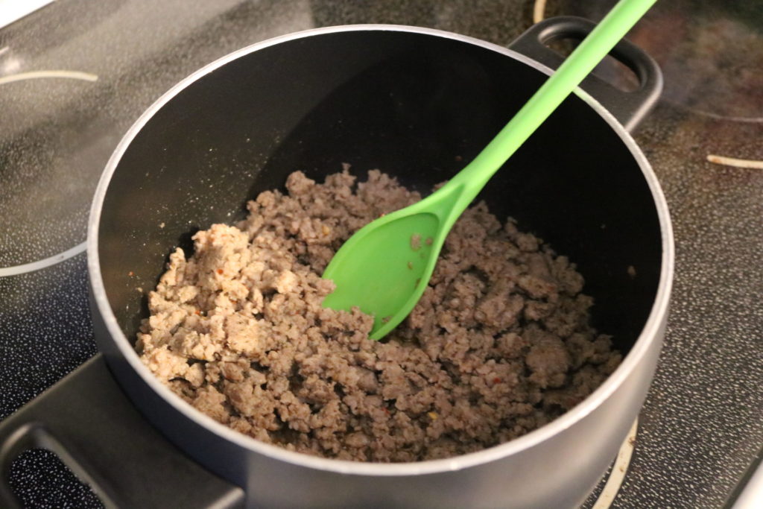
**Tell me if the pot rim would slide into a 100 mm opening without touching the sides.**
No

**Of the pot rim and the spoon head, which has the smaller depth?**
The pot rim

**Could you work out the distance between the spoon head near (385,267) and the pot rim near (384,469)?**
164 mm

